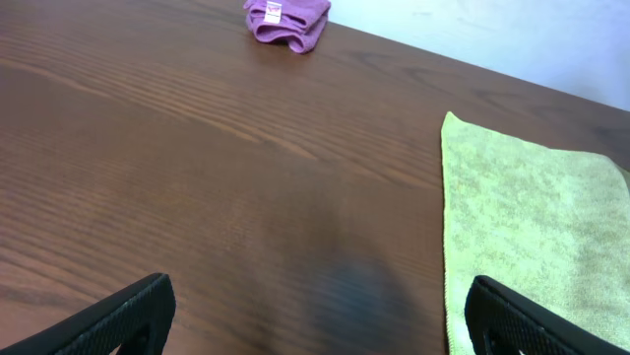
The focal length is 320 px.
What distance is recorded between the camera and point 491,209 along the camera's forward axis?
0.322 meters

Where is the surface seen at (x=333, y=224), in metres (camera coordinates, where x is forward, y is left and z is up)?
(0.273, -0.014, -0.039)

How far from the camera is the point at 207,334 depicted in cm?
19.8

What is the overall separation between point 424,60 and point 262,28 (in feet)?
0.894

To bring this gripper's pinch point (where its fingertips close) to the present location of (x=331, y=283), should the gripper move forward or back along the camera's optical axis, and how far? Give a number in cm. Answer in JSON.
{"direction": "forward", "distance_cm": 14.1}

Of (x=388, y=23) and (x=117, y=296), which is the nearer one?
(x=117, y=296)

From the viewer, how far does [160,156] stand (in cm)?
28.6

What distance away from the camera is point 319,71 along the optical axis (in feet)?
1.447

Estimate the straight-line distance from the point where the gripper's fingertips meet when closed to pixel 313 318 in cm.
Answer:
13.7

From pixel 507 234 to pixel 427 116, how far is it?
0.178 metres

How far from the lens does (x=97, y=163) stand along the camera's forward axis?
26.8 cm

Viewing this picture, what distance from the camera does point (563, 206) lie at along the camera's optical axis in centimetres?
34.7

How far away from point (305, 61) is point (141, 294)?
16.63 inches

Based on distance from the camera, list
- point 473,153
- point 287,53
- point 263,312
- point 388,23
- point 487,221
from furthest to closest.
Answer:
point 388,23 → point 287,53 → point 473,153 → point 487,221 → point 263,312

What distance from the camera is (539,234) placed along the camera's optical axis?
0.312 meters

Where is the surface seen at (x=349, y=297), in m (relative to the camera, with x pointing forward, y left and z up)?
(0.232, -0.024, -0.086)

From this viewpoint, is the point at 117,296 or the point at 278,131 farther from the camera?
the point at 278,131

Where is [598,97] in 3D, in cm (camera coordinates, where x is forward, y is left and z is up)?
(57.6, -51.3, 14.8)

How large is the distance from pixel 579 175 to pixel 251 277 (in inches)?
16.35

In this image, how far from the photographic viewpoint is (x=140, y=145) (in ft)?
0.951

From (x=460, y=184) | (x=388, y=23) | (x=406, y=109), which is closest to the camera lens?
(x=460, y=184)

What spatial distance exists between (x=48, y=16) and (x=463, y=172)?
0.547 meters

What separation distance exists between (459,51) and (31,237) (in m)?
0.638

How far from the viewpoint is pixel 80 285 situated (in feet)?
0.666

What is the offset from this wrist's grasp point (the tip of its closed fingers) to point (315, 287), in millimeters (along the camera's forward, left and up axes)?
(137, 0, -46)

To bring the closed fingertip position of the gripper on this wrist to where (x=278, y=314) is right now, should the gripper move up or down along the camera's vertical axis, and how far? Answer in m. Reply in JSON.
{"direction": "down", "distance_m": 0.058}

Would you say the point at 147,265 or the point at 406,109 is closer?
the point at 147,265
